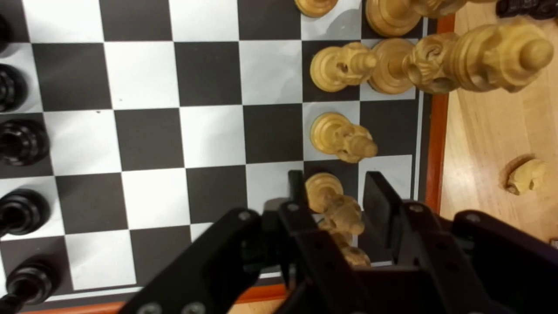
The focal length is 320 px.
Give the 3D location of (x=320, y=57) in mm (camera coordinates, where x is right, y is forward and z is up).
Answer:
(26, 201, 63)

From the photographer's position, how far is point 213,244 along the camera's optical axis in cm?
10.1

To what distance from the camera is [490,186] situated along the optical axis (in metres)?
0.271

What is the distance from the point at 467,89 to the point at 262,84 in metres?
0.117

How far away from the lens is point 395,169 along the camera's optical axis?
0.233m

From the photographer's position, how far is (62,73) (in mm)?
192

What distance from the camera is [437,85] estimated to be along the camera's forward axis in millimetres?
164

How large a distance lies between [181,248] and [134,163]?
66 mm

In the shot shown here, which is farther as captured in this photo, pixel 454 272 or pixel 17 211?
pixel 17 211

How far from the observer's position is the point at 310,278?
83 mm

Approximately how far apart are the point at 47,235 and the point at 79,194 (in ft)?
0.114

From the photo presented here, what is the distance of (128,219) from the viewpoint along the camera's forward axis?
21.4 cm

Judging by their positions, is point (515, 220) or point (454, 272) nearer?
point (454, 272)

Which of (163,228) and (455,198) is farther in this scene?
(455,198)

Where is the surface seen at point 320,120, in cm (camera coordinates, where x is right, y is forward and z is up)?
(2.7, 21.1, 2.5)

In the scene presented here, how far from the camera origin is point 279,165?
0.222m

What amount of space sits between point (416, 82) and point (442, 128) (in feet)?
0.292

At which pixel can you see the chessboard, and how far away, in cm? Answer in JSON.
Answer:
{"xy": [212, 135], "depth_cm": 21.1}
